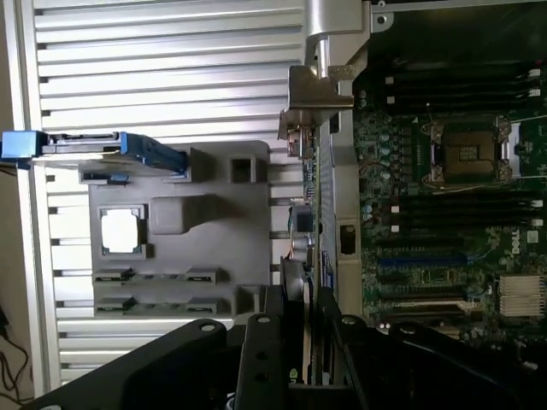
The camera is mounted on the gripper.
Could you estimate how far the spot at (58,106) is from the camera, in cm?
41.2

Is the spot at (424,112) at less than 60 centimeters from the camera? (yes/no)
yes

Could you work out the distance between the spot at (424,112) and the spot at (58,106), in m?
0.433

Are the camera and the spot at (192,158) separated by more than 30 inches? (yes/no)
no

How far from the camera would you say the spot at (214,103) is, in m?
0.402

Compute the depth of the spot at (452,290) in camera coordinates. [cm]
37.3

